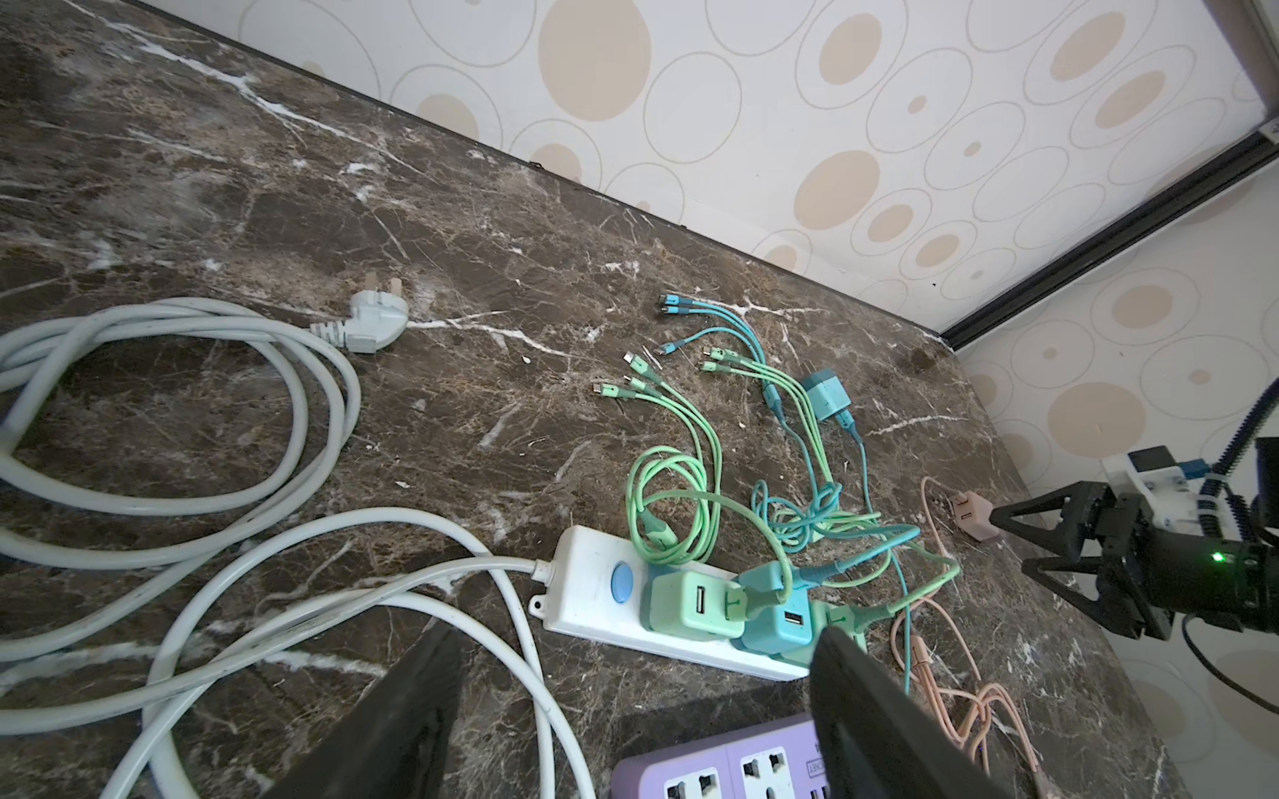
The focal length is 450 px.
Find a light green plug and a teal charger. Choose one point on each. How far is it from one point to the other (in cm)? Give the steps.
Light green plug: at (695, 603), depth ≈ 22.6 cm
Teal charger: at (779, 630), depth ≈ 24.3 cm
Difference in the image plane ≈ 5.3 cm
Depth difference = 24.3 - 22.6 = 1.7 cm
Straight-line distance = √(difference in the image plane² + depth difference²) = √(5.3² + 1.7²) = 5.6 cm
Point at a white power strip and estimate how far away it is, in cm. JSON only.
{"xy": [579, 608], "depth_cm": 24.2}
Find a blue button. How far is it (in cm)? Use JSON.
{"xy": [623, 578], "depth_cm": 25.9}
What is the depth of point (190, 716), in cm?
17.9
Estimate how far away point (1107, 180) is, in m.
0.589
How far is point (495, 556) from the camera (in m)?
0.250
